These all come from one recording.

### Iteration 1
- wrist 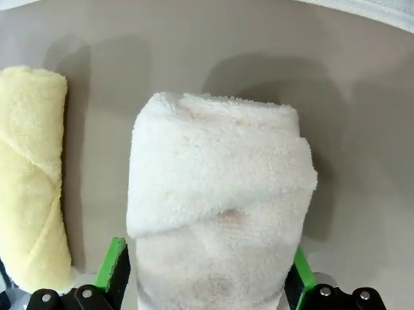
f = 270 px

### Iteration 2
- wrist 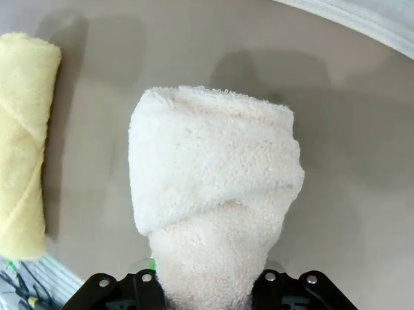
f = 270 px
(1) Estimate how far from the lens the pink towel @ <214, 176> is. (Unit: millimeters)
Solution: Roughly 89mm
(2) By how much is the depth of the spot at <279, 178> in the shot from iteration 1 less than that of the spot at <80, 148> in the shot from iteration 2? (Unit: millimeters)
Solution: 132mm
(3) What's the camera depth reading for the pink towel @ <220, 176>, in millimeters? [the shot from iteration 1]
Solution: Roughly 86mm
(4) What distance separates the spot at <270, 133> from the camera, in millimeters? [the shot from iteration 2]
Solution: Roughly 92mm
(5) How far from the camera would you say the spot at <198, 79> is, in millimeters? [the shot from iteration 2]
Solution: Roughly 169mm
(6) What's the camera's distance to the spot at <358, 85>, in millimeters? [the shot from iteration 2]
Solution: Roughly 137mm
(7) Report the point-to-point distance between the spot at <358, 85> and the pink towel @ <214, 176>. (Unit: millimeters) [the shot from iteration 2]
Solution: Roughly 109mm
